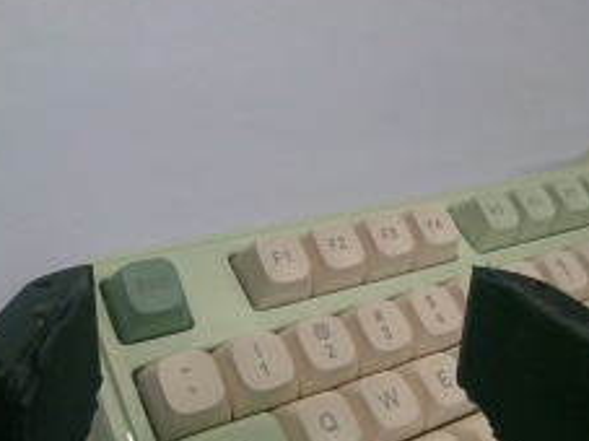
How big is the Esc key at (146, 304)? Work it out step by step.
Real span ≈ 1.9 cm
Edges: (133, 262), (156, 336)
Span in pixels = √((156 - 133)² + (336 - 262)²) = 77 px
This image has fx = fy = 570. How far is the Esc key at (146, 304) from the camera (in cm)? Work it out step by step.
Distance = focal length × real span / span in pixels = 570 × 1.9 / 77 = 14.1 cm
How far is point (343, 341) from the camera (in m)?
0.144
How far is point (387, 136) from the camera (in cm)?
27.6
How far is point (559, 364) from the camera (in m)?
0.081
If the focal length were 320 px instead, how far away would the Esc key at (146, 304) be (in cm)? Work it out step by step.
Distance = focal length × real span / span in pixels = 320 × 1.9 / 77 = 7.9 cm
